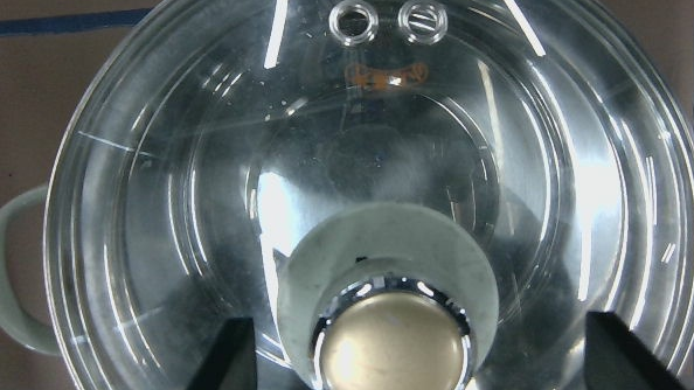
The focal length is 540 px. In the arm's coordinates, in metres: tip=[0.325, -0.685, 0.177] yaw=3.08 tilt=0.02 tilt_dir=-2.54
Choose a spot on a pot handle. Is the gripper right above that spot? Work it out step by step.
Pot handle: pixel (21, 327)
Going straight down, the gripper lands at: (417, 329)
Gap right in the picture: about -0.149 m
Gap up in the picture: about -0.019 m
Picture right, in the arm's axes = (cos(yaw), sin(yaw)) = (cos(3.08), sin(3.08)) = (-0.998, 0.062)
Picture up, in the arm's axes = (-sin(yaw), cos(yaw)) = (-0.062, -0.998)
Move = gap right * picture right + gap up * picture up = -0.149 * (-0.998, 0.062) + (-0.019) * (-0.062, -0.998) = (0.150, 0.010) m
New position = tip + move = (0.325, -0.685) + (0.150, 0.010) = (0.475, -0.675) m
Length of the move = sqrt(0.150^2 + 0.010^2) = 0.150 m
Lined up (within 0.02 m)? 0.150 >= 0.02, so no
